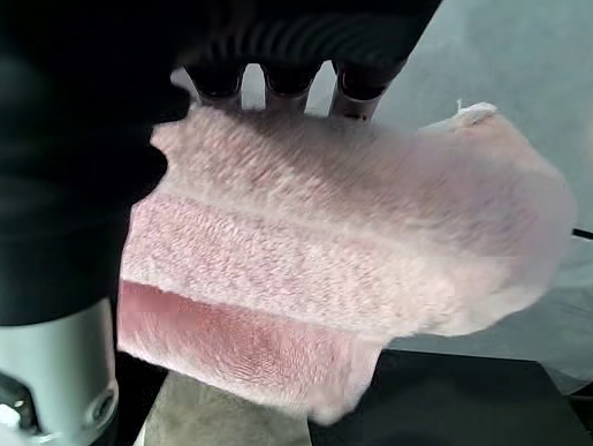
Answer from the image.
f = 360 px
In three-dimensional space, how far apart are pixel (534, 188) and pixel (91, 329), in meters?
0.164 meters
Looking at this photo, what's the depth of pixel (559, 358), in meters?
0.557 meters
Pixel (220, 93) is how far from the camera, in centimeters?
10.7 centimeters
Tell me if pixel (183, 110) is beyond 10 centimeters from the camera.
nope
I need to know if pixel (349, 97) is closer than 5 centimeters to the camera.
nope
